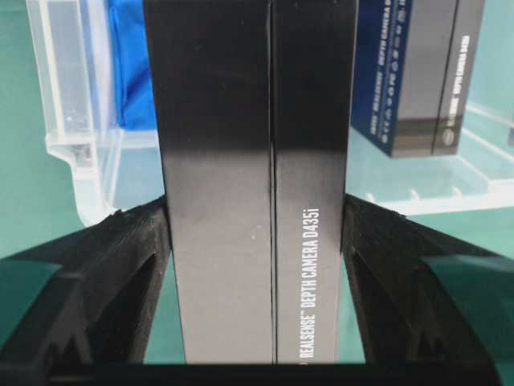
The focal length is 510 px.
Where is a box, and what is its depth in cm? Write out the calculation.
Location: (253, 161)
Edge pixels: (165, 181), (344, 181)
Size in the image = 344 - 165 = 179 px
Actual size ≈ 5.3 cm
Depth = focal length · actual size / size in the image = 510 · 5.3 / 179 = 15.1 cm
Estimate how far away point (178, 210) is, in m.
0.15
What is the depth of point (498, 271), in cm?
9.8
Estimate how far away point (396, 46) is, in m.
0.34
